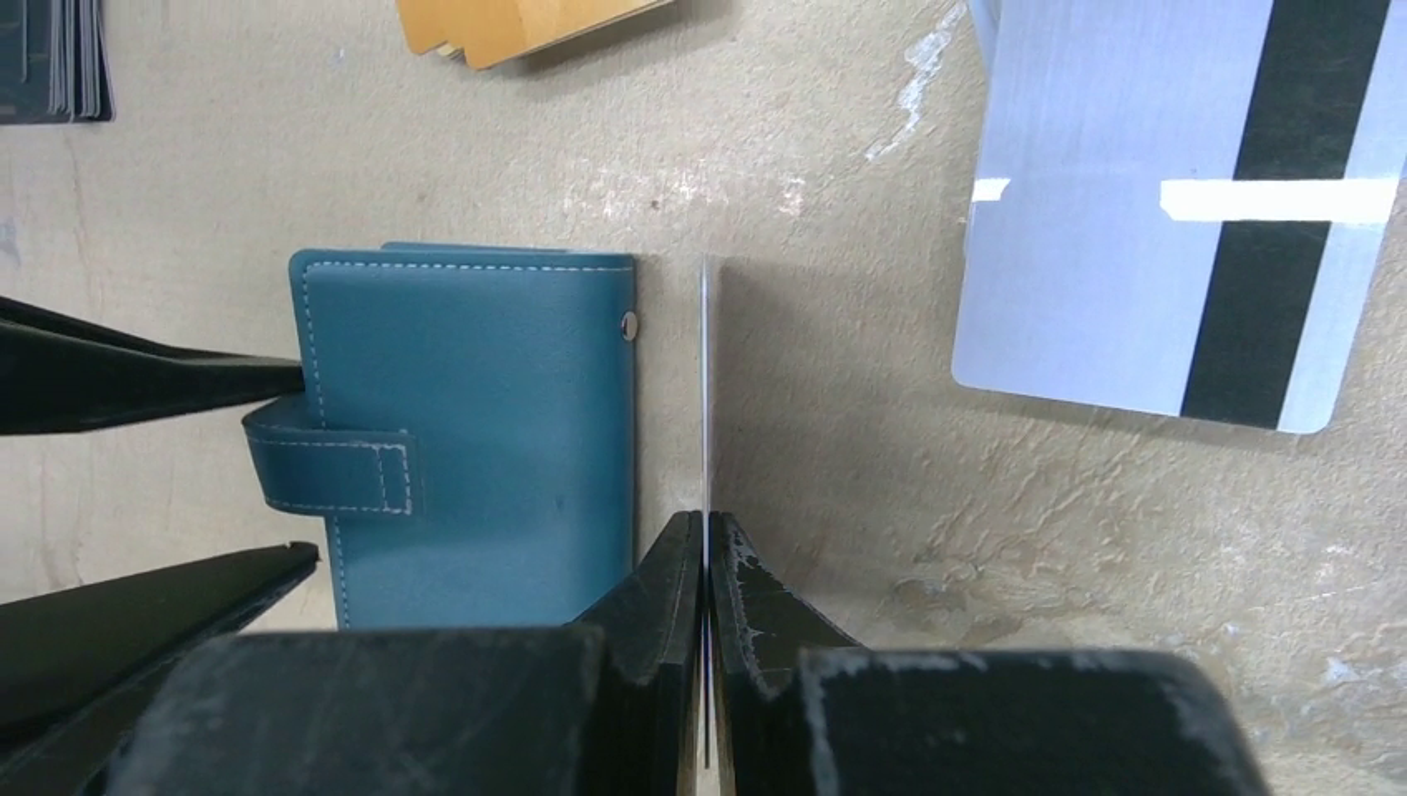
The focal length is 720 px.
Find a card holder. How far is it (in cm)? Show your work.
Location: (452, 443)
Edges: (248, 437), (633, 434)
Size in pixels = sqrt((633 - 248)**2 + (437 - 434)**2) = 385 px
Actual size ~ 8.9 cm
Depth = focal length * actual size / size in pixels = 720 * 8.9 / 385 = 16.6 cm
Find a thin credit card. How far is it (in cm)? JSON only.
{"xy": [1193, 136], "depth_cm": 10.4}
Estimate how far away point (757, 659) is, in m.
0.074
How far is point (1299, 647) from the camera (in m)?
0.127
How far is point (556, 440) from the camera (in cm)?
15.9
